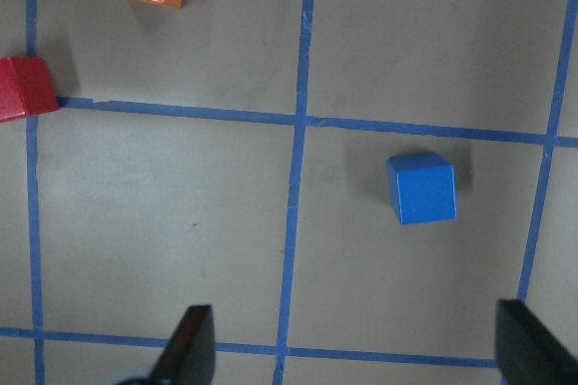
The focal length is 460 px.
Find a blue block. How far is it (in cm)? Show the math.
Pixel: (420, 180)
Edges: (419, 155), (426, 222)
Apparent span = √((426 - 419)² + (222 - 155)²) = 67 px
True span ≈ 6.0 cm
Depth = focal length · true span / apparent span = 460 · 6.0 / 67 = 41.2 cm
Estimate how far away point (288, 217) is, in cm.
44.5
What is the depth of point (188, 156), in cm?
43.2
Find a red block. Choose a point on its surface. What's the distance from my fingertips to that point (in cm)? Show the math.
Where the fingertips would meet: pixel (351, 312), depth ≈ 16.0 cm
Red block: pixel (26, 95), depth ≈ 37.5 cm
Ahead = object depth - fingertip depth = 37.5 - 16.0 = 21.5 cm
Right of the fingertips ≈ -24.7 cm
Down from the fingertips ≈ -9.9 cm
Total distance = √(ahead² + right² + down²) = √(21.5² + (-24.7)² + (-9.9)²) = 34.2 cm
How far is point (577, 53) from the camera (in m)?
0.423
